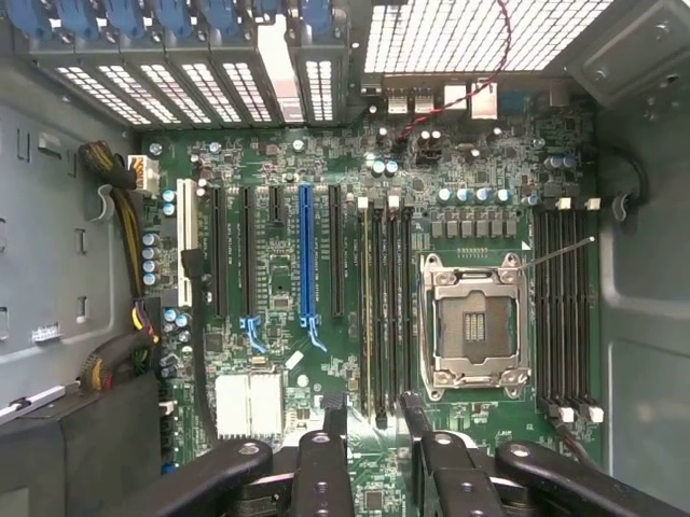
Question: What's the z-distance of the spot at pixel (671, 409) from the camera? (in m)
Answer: 0.244 m.

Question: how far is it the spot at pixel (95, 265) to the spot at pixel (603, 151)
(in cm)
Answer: 34.5 cm.

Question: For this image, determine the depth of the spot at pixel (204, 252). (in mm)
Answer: 301 mm.

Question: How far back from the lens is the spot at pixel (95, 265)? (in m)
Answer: 0.255 m.

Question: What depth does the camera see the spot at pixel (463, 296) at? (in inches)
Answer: 11.8 in.

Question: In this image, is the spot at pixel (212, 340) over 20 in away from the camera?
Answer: No.

